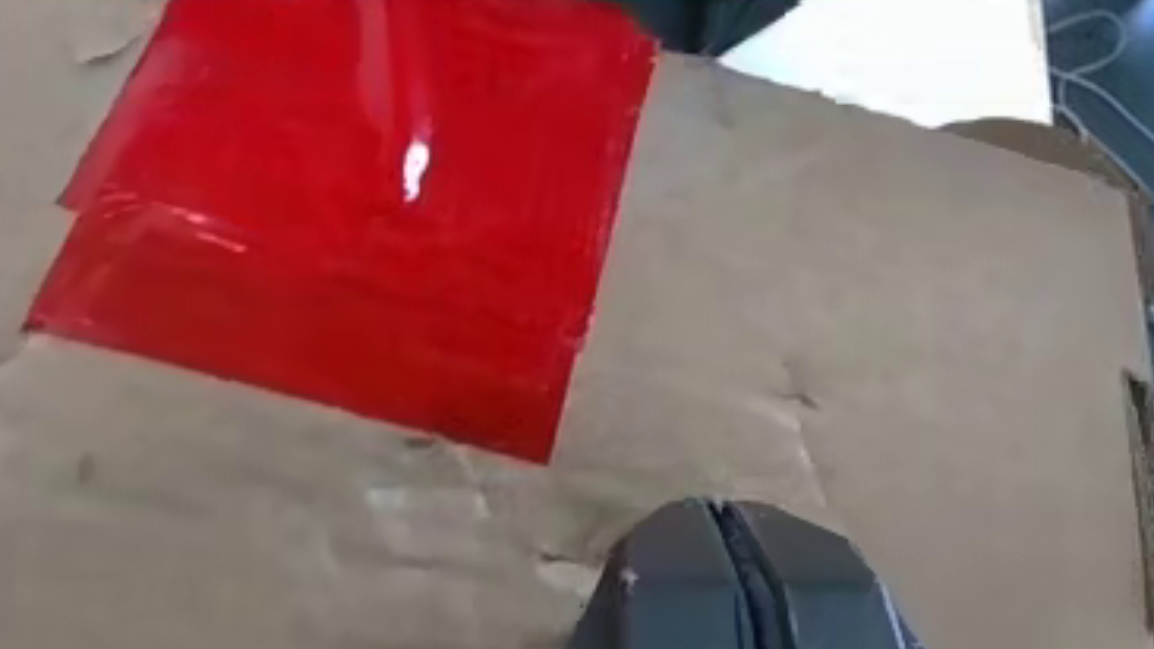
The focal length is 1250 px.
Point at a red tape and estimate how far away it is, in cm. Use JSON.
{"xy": [342, 190], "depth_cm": 10.1}
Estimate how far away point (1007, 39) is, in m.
0.30
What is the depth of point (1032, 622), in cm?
11.5
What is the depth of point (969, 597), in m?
0.11
